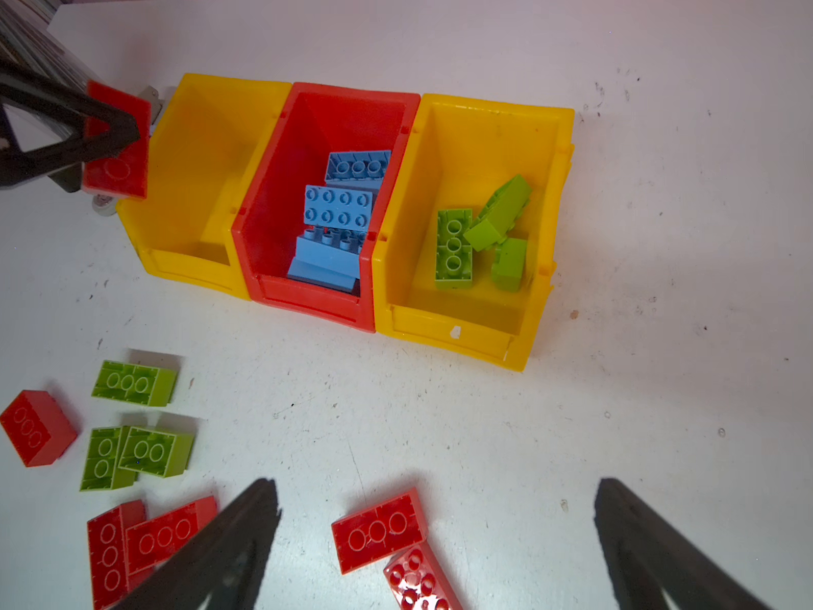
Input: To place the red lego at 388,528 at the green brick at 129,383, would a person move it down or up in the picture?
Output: Up
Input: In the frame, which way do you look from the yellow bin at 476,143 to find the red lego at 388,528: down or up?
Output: Down
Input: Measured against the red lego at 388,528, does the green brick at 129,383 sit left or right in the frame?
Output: Left
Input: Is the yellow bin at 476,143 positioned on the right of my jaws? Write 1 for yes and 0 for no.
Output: 1
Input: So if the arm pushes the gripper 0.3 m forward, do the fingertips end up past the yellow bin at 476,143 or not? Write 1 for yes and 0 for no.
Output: 1
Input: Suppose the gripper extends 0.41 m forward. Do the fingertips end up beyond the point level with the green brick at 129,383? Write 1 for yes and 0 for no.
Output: 1
